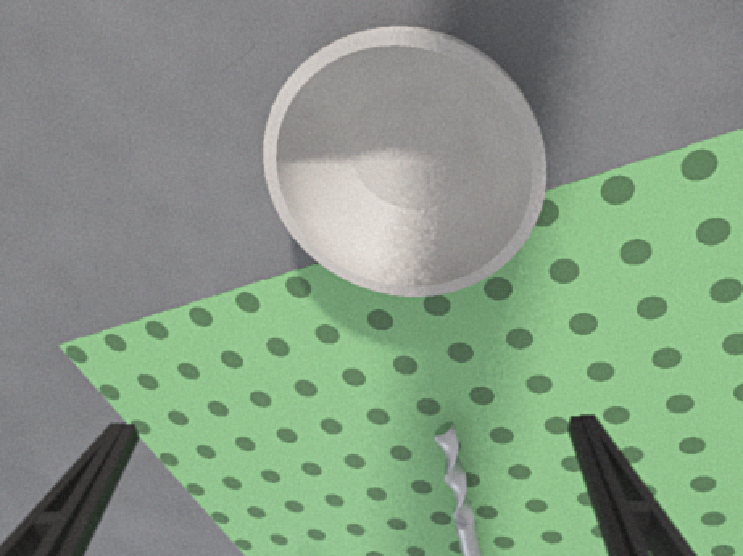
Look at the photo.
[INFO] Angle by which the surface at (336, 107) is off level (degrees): 34
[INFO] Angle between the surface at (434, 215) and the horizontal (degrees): 28
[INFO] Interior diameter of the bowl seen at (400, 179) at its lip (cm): 8.7
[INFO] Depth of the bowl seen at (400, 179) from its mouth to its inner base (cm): 2.6
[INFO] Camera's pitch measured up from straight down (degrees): 36
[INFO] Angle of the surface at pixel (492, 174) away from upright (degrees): 57
